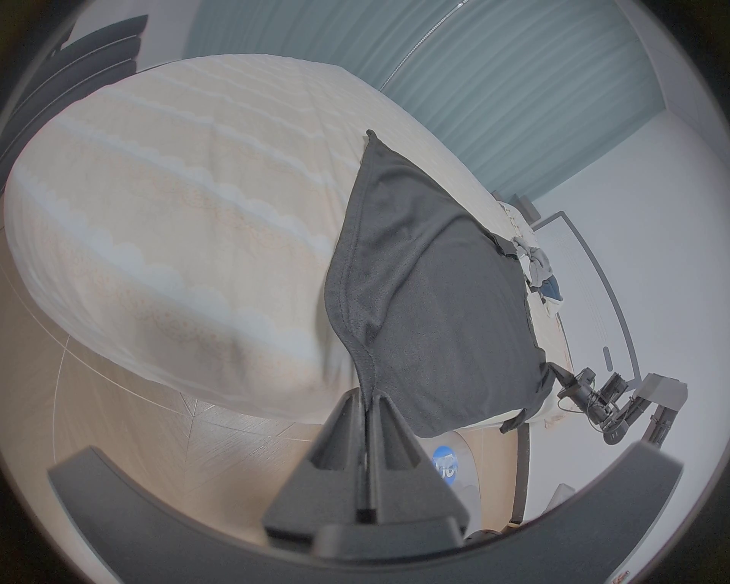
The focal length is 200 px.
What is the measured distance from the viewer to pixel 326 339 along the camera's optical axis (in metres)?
0.123

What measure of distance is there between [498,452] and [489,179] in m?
2.062

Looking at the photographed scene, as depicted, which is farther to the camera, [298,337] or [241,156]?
[241,156]

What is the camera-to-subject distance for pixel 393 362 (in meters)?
0.143

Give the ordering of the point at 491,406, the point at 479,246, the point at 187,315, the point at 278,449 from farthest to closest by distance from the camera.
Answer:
the point at 278,449 → the point at 479,246 → the point at 491,406 → the point at 187,315

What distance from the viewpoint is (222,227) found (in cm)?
10.7

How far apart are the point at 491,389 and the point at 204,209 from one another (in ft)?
1.084

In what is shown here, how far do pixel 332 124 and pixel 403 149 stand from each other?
0.705ft

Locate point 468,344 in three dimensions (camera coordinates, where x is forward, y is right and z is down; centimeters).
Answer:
(20.3, 11.7, 5.9)

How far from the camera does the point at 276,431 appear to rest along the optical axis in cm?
41.2

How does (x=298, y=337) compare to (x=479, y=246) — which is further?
(x=479, y=246)

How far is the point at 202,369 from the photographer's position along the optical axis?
8.9cm

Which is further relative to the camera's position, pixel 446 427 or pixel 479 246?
pixel 479 246

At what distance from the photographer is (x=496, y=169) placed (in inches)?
52.43

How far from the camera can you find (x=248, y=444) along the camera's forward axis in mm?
360

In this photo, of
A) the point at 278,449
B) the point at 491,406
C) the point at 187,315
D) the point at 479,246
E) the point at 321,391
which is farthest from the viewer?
the point at 278,449

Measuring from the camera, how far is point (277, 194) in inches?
5.63

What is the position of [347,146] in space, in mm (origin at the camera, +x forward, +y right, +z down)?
(245, -24, -209)

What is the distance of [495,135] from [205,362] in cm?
193.1

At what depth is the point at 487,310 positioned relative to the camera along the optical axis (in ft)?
0.852

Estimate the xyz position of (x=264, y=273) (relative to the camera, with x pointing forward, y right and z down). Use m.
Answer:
(0.115, -0.062, -0.012)

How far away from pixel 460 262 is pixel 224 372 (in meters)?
0.288

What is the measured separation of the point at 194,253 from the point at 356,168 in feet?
0.705
